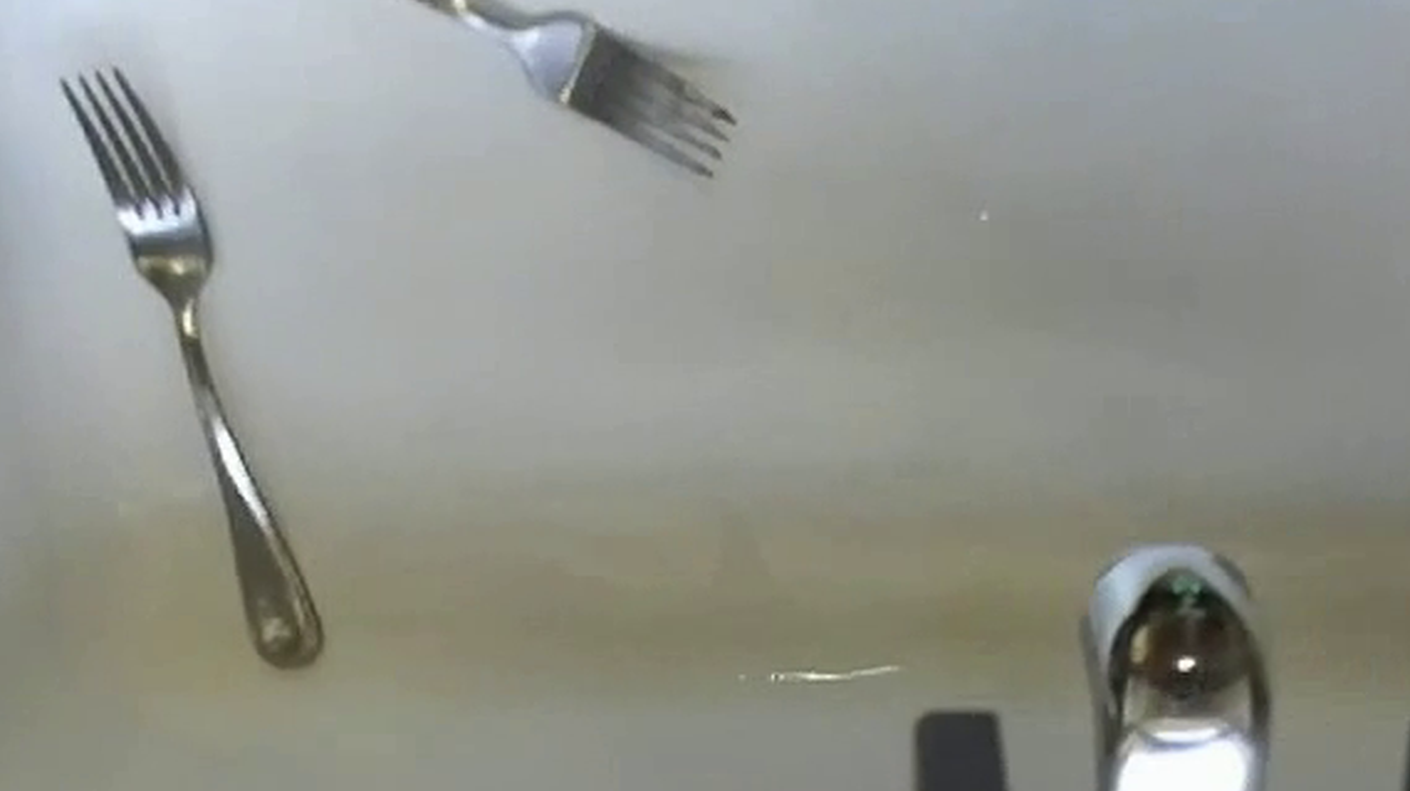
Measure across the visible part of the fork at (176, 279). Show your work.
Physical size ≈ 21.3 cm
Edges: (104, 69), (308, 663)
Size in the image = sqrt((308 - 104)^2 + (663 - 69)^2) = 628 px
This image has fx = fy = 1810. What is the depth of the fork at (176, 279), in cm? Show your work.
Depth = focal length * physical size / size in the image = 1810 * 21.3 / 628 = 61.4 cm
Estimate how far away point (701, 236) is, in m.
0.621
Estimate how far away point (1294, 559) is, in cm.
66.8
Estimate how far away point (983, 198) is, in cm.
61.8
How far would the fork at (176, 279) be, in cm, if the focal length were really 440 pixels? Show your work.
Depth = focal length * physical size / size in the image = 440 * 21.3 / 628 = 14.9 cm
